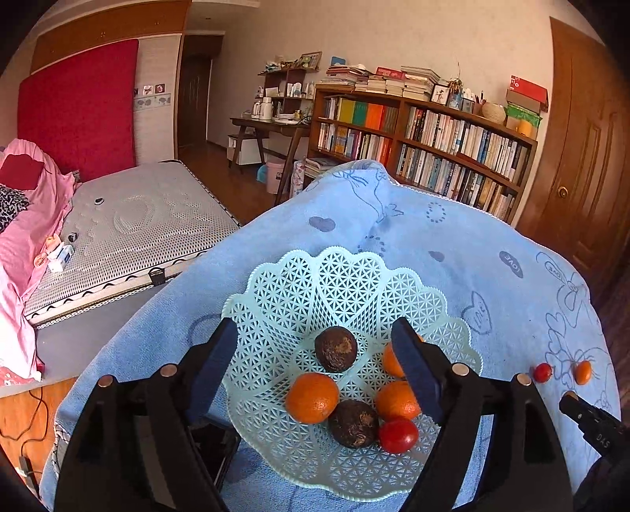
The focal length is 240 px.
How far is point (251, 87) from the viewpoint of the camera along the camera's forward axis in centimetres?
278.7

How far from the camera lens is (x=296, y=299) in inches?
8.68

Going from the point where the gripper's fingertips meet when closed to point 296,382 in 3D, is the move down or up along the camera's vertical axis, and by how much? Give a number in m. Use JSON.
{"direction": "down", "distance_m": 0.049}

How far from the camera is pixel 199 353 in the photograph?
7.9 cm

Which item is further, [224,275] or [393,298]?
[393,298]

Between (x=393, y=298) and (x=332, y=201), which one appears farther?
(x=332, y=201)

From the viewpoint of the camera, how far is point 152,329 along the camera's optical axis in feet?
0.492

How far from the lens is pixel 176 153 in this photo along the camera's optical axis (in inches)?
110.54

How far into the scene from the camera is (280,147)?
2655 millimetres

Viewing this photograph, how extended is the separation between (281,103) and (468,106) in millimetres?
1835

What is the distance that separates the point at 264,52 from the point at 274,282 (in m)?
3.558

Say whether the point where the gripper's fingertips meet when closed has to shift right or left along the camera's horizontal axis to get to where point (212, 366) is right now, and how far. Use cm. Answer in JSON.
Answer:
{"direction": "left", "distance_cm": 3.8}

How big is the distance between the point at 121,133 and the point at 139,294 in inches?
99.95

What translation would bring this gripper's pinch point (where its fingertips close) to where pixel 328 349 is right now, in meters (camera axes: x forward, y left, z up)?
(0.053, -0.013, -0.038)

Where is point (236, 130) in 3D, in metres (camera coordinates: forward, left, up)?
(3.365, 1.213, 2.037)

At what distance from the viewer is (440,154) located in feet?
3.847

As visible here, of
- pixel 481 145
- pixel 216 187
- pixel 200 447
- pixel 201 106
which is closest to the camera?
pixel 200 447

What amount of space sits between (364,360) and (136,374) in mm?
192

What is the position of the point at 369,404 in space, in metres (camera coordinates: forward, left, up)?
(0.171, -0.047, -0.121)

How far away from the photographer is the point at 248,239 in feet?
0.842

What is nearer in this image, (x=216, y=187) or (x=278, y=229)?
(x=278, y=229)

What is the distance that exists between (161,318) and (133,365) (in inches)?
1.80

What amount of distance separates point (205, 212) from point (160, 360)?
1113 mm

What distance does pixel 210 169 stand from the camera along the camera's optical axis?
9.369ft

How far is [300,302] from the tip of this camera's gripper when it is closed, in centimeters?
9.3

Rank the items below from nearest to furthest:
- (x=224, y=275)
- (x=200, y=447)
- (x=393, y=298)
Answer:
(x=200, y=447)
(x=224, y=275)
(x=393, y=298)

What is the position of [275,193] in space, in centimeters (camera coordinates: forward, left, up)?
(235.9, 37.4, 65.5)
